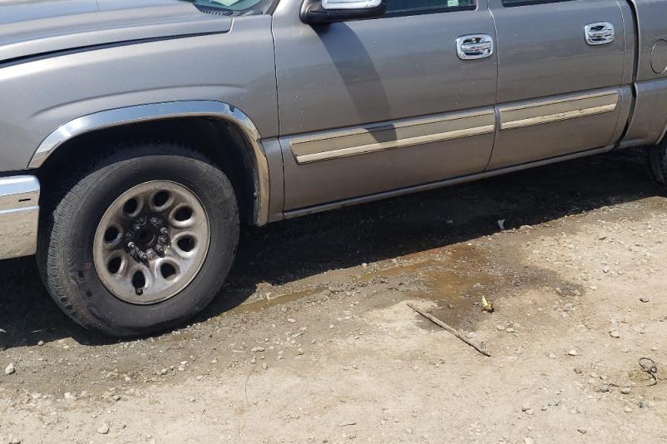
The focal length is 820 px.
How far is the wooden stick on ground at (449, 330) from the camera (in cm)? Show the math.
Edge pixels: (409, 304), (490, 355)
Real size ≈ 43.9 cm
Size in the image = sqrt((490 - 409)^2 + (355 - 304)^2) = 96 px
Distance from the camera = focal length * real size / size in the image = 820 * 43.9 / 96 = 375.0 cm
